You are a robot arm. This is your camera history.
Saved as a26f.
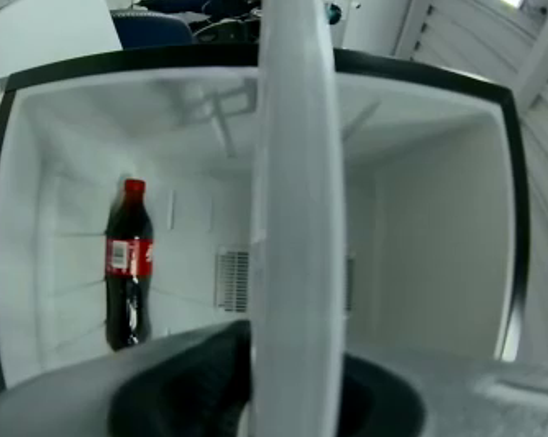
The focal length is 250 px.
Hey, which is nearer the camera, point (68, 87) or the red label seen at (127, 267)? Going with point (68, 87).
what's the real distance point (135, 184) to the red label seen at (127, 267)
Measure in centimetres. About 11.7 cm apart.
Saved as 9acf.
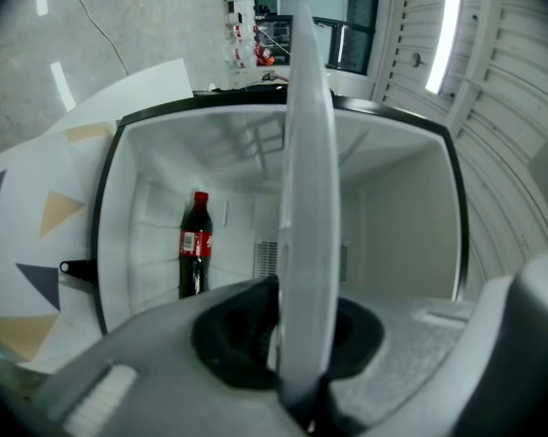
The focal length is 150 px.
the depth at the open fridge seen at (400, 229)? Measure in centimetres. It's about 20.1 cm away.
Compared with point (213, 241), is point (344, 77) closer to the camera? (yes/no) No.
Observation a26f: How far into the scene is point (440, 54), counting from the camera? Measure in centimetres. Roughly 229.7 cm from the viewpoint.
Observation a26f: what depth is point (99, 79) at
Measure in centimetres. It's roughly 14.6 cm from the lens.
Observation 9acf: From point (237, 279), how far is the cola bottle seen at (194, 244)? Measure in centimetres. 12.3 cm
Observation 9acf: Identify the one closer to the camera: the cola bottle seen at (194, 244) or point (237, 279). the cola bottle seen at (194, 244)
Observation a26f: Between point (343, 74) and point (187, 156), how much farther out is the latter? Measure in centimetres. Around 15.6 cm deeper.
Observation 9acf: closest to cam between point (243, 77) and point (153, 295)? That's point (153, 295).
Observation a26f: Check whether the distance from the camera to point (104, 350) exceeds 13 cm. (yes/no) Yes.
